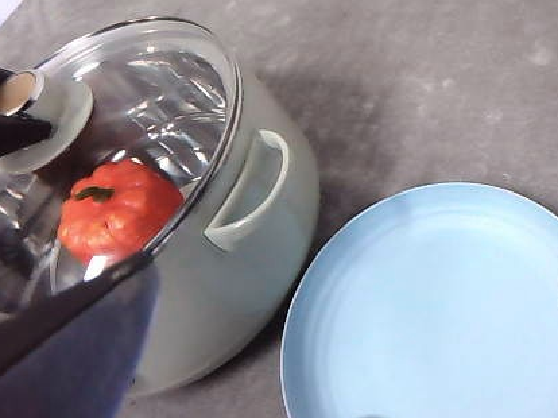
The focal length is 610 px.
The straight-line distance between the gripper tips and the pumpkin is 0.305 m.
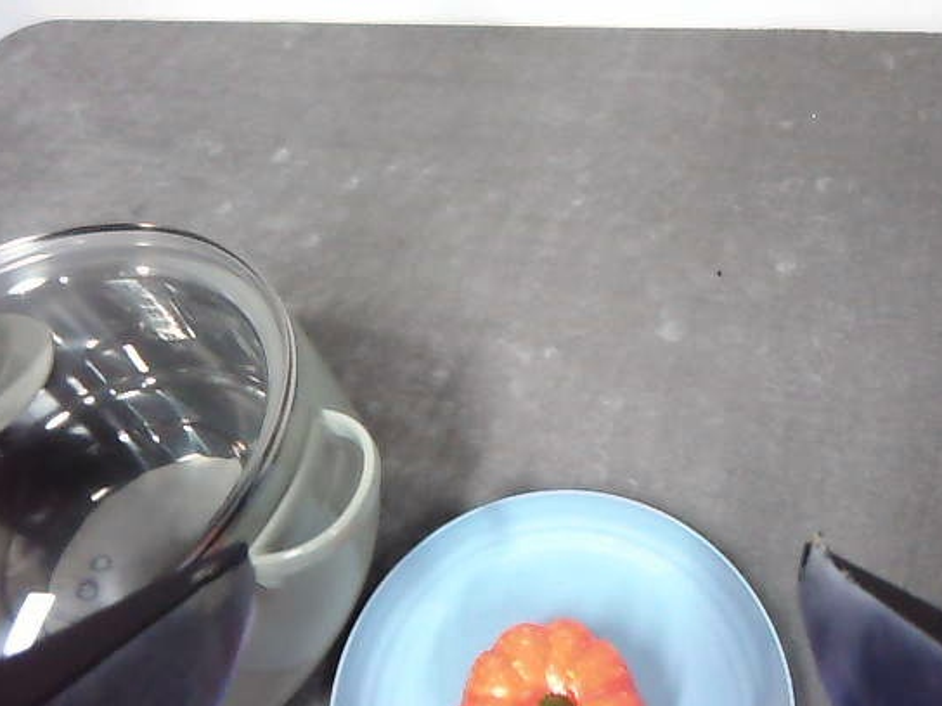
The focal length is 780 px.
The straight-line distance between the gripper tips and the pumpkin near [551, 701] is 0.187 m.
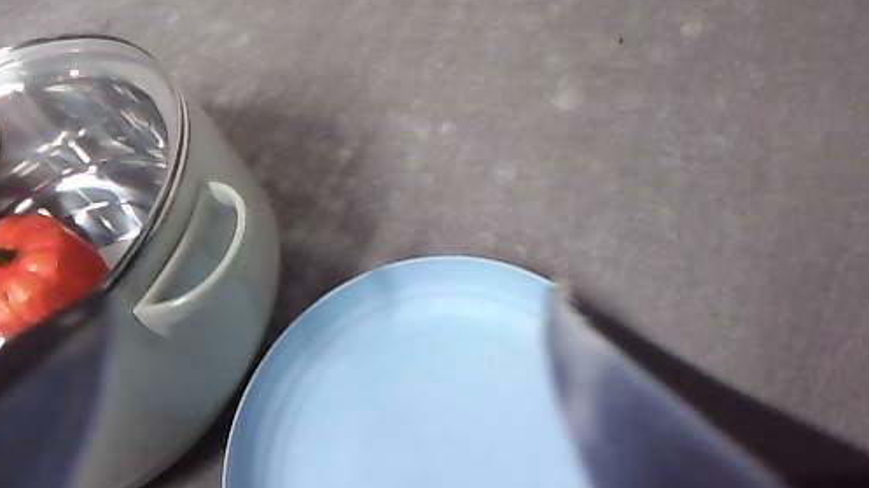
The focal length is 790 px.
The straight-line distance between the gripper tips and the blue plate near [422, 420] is 0.277 m.
